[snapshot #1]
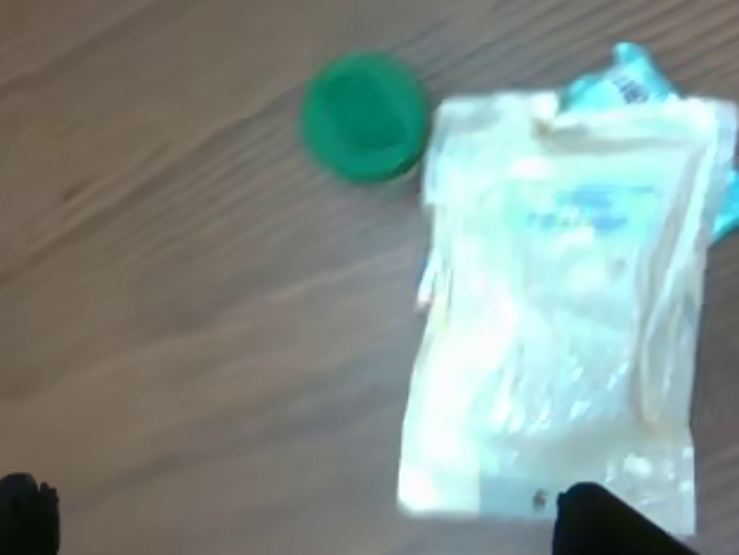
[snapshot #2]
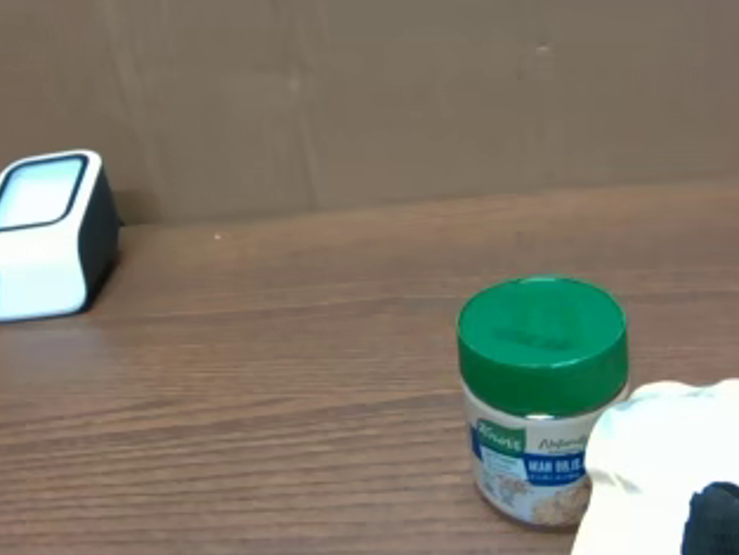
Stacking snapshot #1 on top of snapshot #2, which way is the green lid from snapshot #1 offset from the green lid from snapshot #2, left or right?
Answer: Left.
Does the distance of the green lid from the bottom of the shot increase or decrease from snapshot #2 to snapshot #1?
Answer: Increase.
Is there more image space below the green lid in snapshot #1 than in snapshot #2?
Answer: Yes.
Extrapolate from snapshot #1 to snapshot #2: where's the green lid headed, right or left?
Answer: Right.
